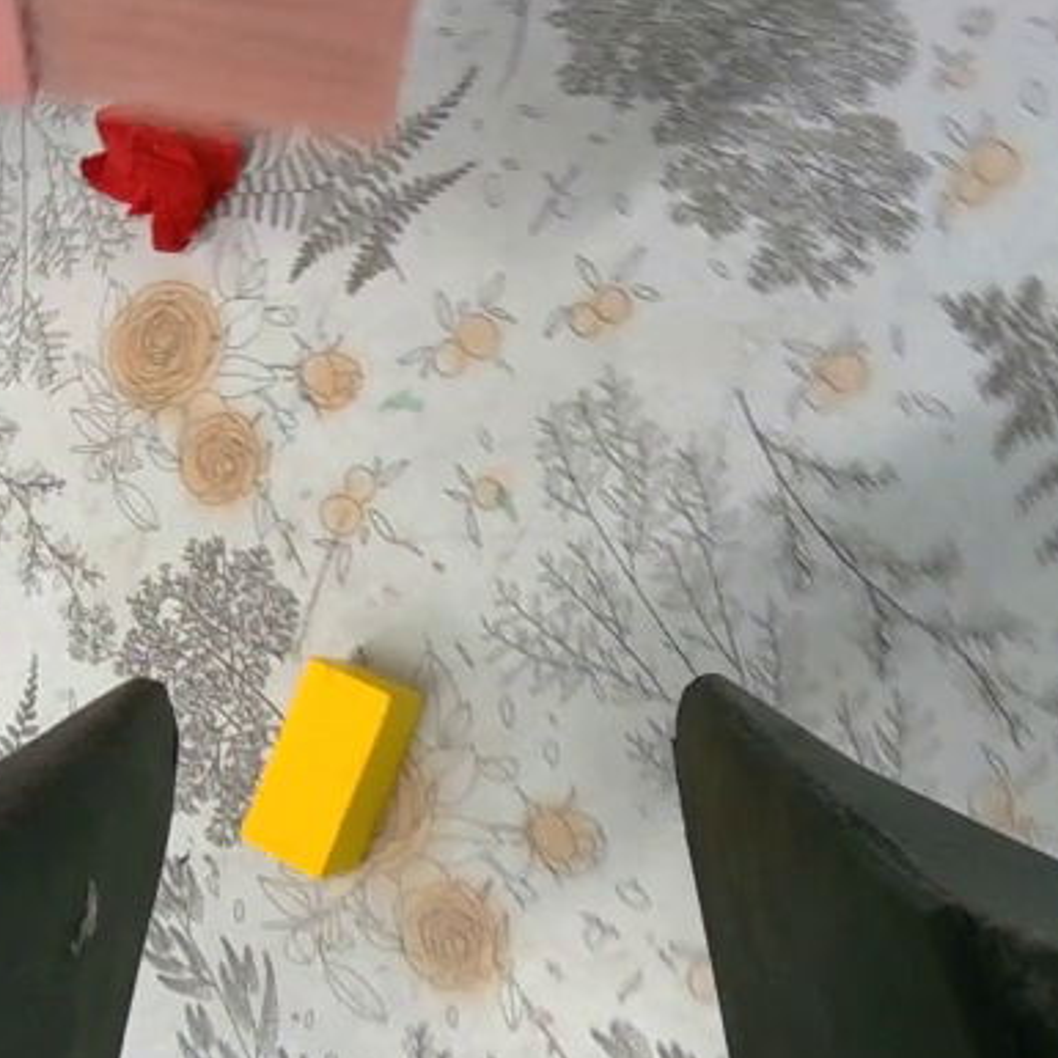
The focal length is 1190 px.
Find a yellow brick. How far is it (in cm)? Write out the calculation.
Pixel: (331, 765)
Opposite edges: (294, 869), (373, 669)
Span in pixels = √((373 − 294)² + (869 − 669)²) = 215 px
Actual span ≈ 5.3 cm
Distance = focal length × actual span / span in pixels = 1190 × 5.3 / 215 = 29.3 cm
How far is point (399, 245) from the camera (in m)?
0.33
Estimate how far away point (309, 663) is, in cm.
32.7
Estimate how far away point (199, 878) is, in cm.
33.1
